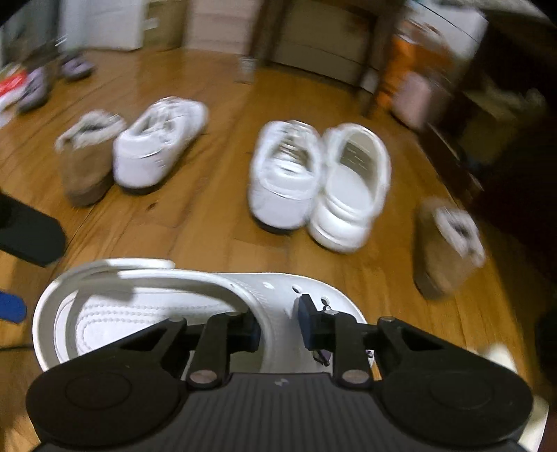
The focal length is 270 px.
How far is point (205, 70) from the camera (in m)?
0.752
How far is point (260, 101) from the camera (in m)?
0.641
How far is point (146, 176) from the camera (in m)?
0.322
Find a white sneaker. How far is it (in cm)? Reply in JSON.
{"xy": [282, 177], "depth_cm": 32.2}
